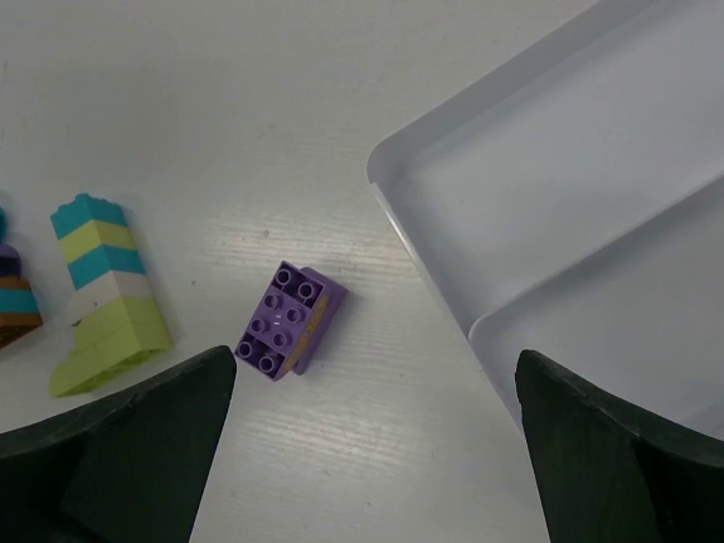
Sideways adjustment for the purple brick located at (280, 323)? Measure in centimetres. Answer in JSON. Positive means right.
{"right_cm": -5.8}

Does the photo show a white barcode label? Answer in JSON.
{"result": false}

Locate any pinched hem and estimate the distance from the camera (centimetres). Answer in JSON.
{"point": null, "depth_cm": null}

Along the gripper's forward direction, how far do the fingertips have left to the tray located at (582, 189)? Measure in centimetres. Answer in JSON.
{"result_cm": 14.6}

